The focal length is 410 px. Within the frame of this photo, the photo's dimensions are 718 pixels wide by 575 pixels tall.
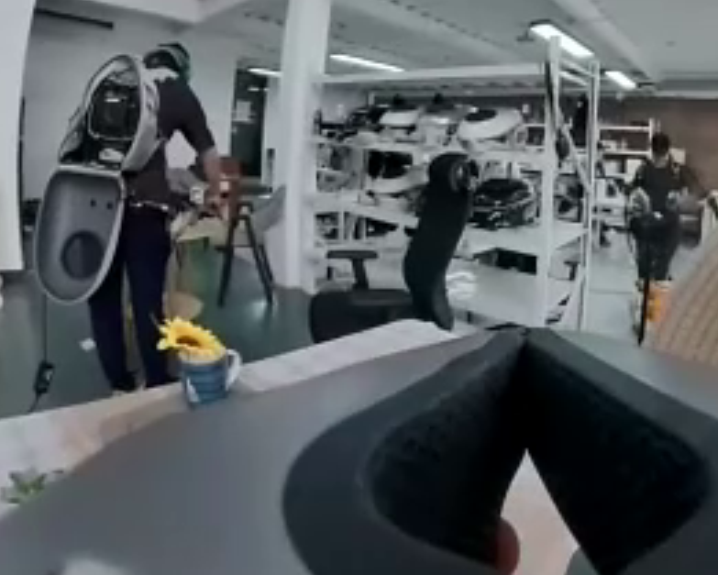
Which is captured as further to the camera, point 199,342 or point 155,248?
point 155,248

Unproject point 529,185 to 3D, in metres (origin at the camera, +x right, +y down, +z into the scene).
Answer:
(0.925, -0.533, 2.144)

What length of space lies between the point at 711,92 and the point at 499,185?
4.283 meters

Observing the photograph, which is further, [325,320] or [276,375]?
[325,320]

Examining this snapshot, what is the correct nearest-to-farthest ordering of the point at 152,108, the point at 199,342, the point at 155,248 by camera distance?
the point at 199,342, the point at 152,108, the point at 155,248

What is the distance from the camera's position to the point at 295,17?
2733mm

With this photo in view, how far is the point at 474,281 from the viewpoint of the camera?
8.345ft

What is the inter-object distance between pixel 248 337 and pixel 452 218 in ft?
4.919

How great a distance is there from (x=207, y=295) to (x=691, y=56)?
561.8cm

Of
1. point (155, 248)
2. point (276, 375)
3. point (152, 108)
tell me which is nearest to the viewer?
point (276, 375)

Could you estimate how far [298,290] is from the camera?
3.364 metres

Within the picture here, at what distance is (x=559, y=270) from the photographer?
2.668 meters

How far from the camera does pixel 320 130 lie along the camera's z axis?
290.3 centimetres

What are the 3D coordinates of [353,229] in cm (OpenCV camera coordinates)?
(-5.8, -50.0, 382.8)

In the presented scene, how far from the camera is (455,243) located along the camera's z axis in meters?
1.647

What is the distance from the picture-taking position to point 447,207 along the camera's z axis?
1.739 meters

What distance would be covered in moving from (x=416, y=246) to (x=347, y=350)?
3.435ft

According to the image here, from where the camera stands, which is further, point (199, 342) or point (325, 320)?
point (325, 320)

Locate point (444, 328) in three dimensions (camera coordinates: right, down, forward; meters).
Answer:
(0.335, 0.175, 1.752)

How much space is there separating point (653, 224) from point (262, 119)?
616.3cm

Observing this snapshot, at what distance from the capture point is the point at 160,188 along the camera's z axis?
5.435 ft

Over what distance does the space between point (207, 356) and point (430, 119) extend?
190.7cm

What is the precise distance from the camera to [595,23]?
284.5 centimetres
